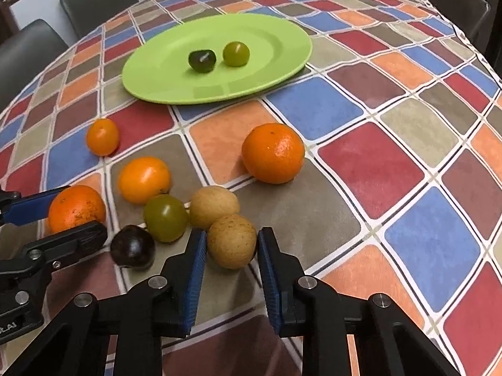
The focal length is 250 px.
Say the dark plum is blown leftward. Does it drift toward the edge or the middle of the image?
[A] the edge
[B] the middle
[A]
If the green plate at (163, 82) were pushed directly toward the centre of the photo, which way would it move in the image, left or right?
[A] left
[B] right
[B]
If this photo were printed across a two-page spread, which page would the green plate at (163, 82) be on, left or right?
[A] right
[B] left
[B]
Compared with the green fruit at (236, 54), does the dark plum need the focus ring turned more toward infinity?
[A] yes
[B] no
[B]
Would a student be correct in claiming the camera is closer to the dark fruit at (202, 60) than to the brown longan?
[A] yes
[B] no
[B]
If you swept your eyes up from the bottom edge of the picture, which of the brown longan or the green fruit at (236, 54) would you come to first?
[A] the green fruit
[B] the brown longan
[B]
